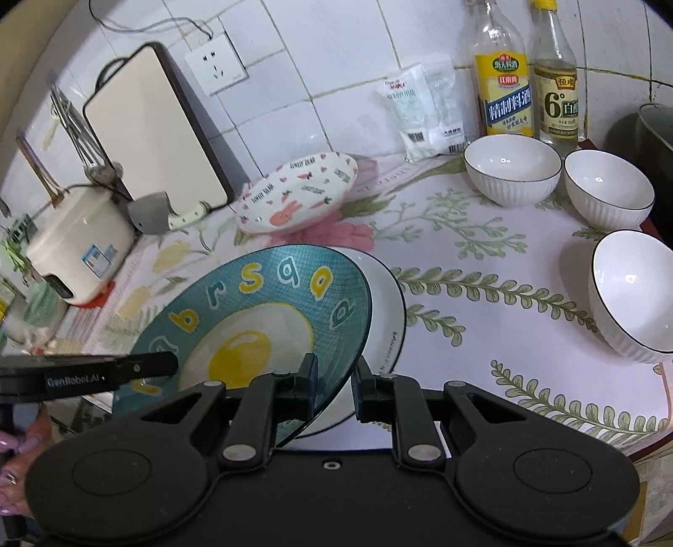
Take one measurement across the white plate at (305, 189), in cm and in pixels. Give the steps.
Actual size ≈ 19.5 cm
Edge pixels: (237, 224), (356, 164)
Apparent size = √((356 − 237)² + (224 − 164)²) = 133 px
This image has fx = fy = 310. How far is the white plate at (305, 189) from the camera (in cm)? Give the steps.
Depth = focal length × actual size ÷ apparent size = 310 × 19.5 ÷ 133 = 45.5 cm
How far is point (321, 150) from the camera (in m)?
0.50
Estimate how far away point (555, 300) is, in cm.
23.0
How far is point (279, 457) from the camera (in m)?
0.06
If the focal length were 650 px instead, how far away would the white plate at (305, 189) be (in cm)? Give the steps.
Depth = focal length × actual size ÷ apparent size = 650 × 19.5 ÷ 133 = 95.3 cm
